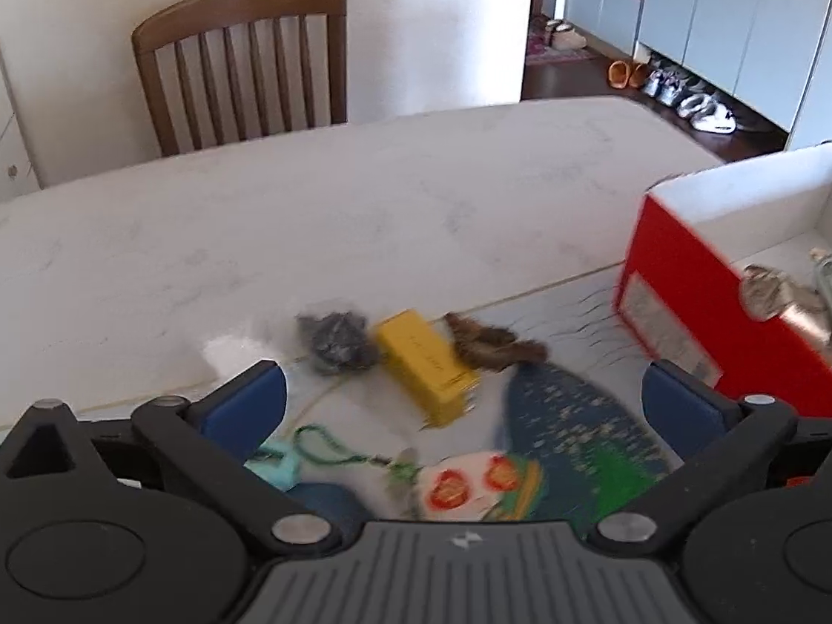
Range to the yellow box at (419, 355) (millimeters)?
327 mm from the camera.
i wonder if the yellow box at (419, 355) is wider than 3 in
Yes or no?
No.
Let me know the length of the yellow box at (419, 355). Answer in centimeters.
Roughly 7.5 cm at its longest.
